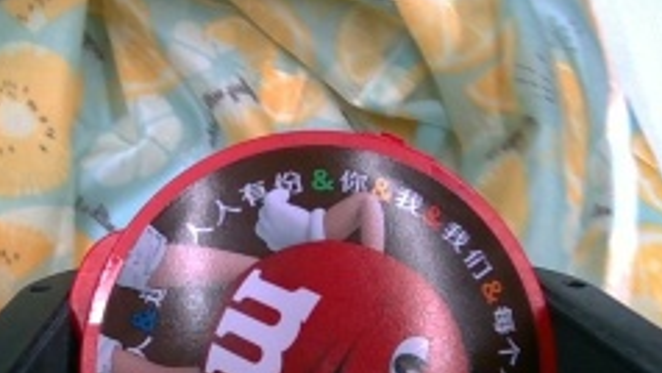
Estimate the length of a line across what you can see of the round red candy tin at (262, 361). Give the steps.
True size ≈ 5.7 cm
Edges: (82, 361), (552, 361)
Size in the image = 552 - 82 = 470 px
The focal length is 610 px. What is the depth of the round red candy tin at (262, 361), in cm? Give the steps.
Depth = focal length · true size / size in the image = 610 · 5.7 / 470 = 7.4 cm
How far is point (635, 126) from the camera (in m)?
0.19
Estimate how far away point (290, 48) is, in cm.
21.0
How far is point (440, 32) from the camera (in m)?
0.19
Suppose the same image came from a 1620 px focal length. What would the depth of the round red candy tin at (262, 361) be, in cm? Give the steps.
Depth = focal length · true size / size in the image = 1620 · 5.7 / 470 = 19.6 cm
